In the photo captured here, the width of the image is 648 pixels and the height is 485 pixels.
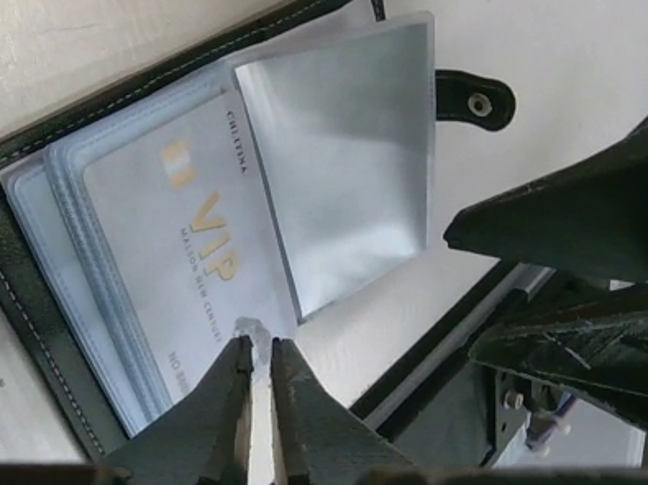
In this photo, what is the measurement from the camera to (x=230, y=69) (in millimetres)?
183

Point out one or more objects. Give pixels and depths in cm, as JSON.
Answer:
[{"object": "card", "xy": [181, 226], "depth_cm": 17.4}]

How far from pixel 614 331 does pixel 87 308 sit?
13.0 centimetres

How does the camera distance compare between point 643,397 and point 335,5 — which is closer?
point 643,397

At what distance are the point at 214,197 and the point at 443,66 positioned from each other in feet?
0.47

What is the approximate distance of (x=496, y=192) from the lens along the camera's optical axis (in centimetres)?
35.0

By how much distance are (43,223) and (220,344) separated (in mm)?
70

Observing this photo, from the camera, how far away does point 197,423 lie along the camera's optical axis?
91 mm

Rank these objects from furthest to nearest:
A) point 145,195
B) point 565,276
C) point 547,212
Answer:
point 565,276 → point 547,212 → point 145,195

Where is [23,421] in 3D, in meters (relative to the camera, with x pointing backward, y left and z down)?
(-0.152, 0.075, 0.045)

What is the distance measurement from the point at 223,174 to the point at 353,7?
8.2 centimetres

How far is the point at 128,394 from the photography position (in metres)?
0.17

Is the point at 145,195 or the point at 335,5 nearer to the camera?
the point at 145,195

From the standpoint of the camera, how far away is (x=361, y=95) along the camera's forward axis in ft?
0.69

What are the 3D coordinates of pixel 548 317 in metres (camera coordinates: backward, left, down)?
(-0.164, -0.055, 0.019)

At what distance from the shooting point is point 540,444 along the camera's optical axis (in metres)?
0.48

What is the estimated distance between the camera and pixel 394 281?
11.23 inches

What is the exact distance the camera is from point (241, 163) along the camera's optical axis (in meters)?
0.19
